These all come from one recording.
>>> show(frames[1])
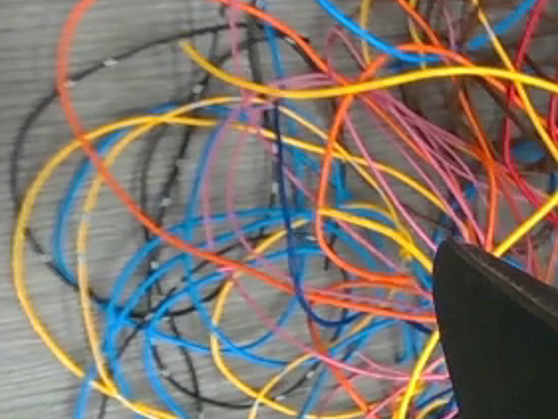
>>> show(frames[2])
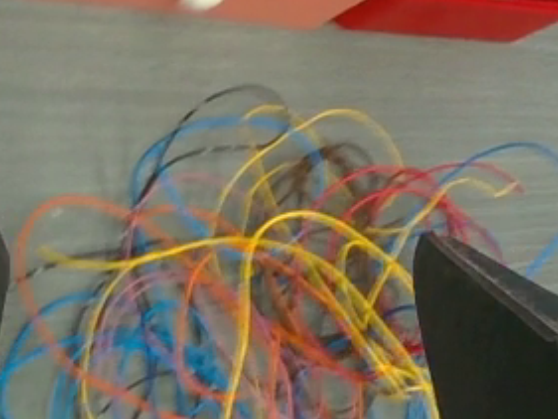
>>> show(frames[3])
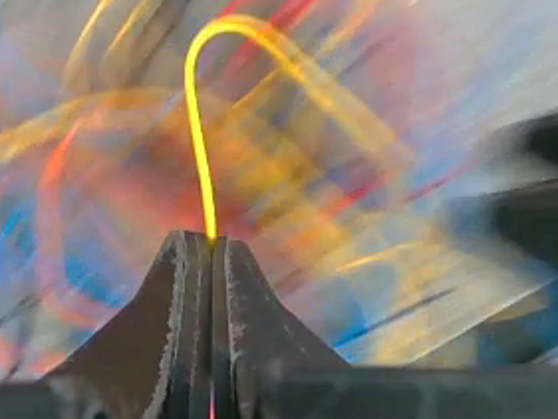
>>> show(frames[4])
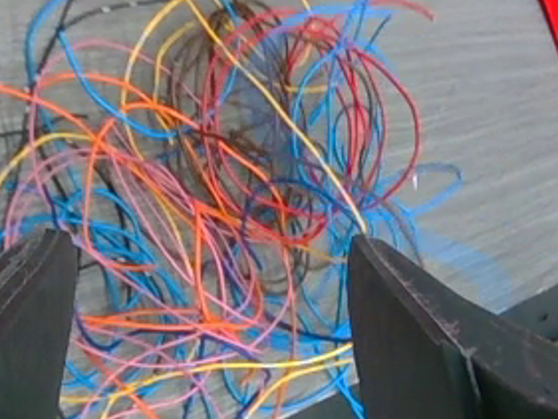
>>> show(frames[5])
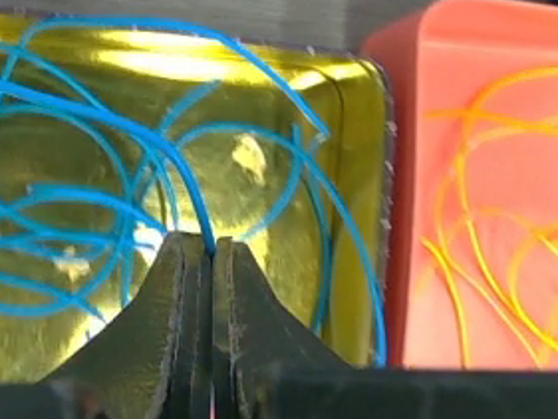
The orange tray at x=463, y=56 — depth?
298 mm
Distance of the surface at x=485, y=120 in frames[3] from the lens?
454 mm
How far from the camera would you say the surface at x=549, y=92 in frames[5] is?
309 mm
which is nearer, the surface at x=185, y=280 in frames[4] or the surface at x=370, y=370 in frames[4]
the surface at x=370, y=370 in frames[4]
